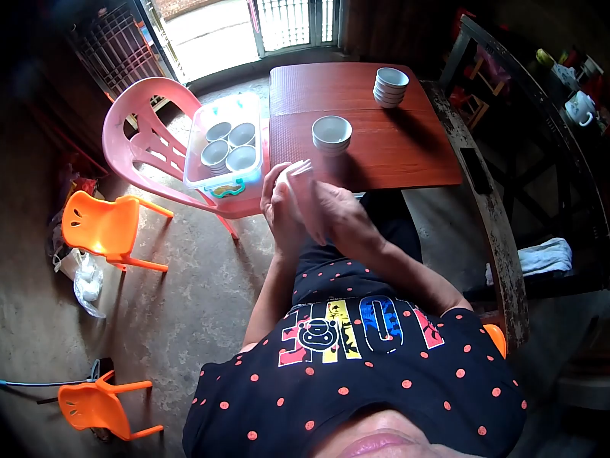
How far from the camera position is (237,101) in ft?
2.278

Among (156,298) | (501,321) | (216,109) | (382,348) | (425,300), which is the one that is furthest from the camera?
(156,298)

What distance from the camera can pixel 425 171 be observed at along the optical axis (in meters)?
0.610

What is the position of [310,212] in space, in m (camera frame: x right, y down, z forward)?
(0.007, -0.020, 0.299)

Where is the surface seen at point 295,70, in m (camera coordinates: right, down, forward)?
(-0.039, -0.598, 0.743)

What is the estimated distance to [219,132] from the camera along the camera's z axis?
72.1 centimetres

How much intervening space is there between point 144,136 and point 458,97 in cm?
184.3

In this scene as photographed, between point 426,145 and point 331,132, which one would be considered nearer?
point 331,132

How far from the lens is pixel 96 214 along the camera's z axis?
36.55 inches

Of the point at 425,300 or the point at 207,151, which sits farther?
the point at 207,151

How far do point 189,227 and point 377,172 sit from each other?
103.0 centimetres

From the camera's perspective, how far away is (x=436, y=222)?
1.149m

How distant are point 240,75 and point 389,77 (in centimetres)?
136.4

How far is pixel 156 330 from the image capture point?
102.2 cm

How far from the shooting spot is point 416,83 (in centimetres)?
69.3

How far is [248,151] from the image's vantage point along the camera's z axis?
65.6 cm

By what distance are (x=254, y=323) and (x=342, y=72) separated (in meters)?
0.873

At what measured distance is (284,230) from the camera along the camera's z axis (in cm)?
34.2

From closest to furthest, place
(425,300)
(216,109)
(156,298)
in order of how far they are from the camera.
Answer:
(425,300) → (216,109) → (156,298)

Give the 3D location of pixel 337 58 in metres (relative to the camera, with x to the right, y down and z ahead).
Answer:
(0.227, -1.219, 1.348)

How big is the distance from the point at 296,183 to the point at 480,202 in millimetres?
675

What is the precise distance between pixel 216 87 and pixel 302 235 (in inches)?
67.89

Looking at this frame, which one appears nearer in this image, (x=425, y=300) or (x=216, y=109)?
(x=425, y=300)
